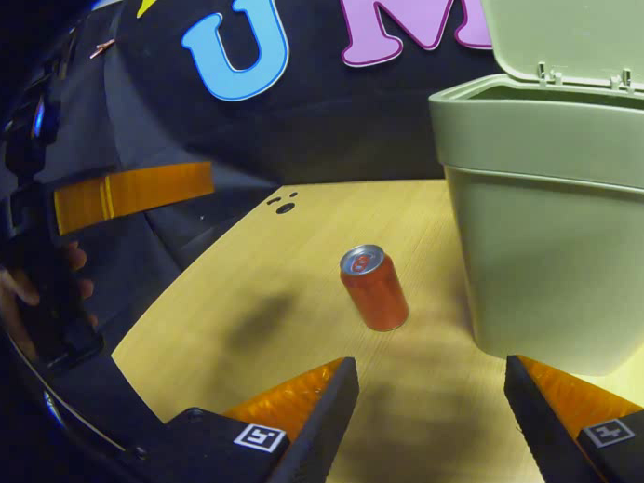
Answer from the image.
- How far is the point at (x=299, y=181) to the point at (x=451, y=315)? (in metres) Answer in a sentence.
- A string stretched from the point at (x=299, y=181) to the point at (x=451, y=315) would measure 0.638 m.
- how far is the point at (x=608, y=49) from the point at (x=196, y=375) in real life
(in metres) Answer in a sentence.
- The segment joining the point at (x=196, y=375) and the point at (x=608, y=49) has a length of 0.731 m.
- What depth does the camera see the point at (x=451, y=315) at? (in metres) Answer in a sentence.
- As far as I can tell, the point at (x=451, y=315) is 0.341 m from the camera.
